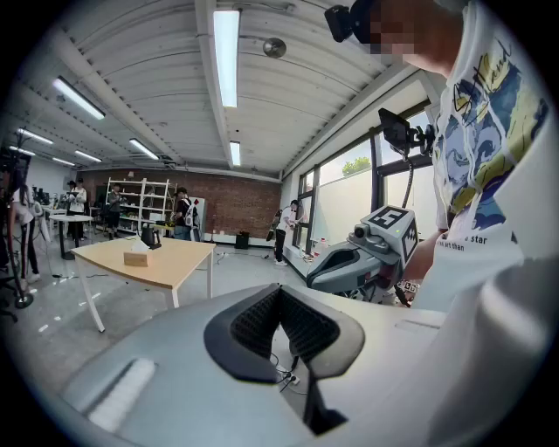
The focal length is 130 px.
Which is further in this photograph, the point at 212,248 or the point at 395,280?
the point at 212,248

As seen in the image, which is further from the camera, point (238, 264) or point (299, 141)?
point (238, 264)

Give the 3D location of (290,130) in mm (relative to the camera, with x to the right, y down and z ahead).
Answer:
(225, -1768, 2254)

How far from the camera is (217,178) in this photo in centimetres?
431.0

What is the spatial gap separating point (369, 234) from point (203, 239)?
16.413 feet

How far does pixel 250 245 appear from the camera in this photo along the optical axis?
468.0cm

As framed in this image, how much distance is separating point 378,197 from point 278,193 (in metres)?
3.778

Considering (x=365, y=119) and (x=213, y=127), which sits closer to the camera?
(x=365, y=119)

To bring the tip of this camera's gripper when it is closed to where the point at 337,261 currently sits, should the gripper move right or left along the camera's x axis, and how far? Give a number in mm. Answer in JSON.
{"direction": "right", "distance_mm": 87}

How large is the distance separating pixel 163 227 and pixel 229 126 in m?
2.386

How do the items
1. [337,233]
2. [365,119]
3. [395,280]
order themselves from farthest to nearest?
[337,233] > [365,119] > [395,280]

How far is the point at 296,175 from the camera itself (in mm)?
3861

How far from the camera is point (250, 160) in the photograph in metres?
3.808

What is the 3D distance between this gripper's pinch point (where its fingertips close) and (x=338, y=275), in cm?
7.9

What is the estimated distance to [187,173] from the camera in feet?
13.169

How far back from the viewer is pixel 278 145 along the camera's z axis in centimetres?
286.0

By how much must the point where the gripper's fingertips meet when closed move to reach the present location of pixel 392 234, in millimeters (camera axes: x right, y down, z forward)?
(143, -36, 32)

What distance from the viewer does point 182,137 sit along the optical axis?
2469mm

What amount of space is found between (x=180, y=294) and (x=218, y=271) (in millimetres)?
1025

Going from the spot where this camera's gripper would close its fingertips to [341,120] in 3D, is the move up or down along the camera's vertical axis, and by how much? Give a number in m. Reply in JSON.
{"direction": "up", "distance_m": 1.537}

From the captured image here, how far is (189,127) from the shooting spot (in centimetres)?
211.2

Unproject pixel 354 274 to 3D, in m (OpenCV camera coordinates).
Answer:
(0.094, 0.067, 0.145)

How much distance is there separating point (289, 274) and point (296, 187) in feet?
8.193

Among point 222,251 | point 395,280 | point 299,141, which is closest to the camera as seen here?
point 395,280

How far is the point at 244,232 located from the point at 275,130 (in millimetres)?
3257

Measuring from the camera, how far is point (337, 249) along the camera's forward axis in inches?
7.88

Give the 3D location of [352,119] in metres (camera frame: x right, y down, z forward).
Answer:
(1.050, -1.464, 1.453)
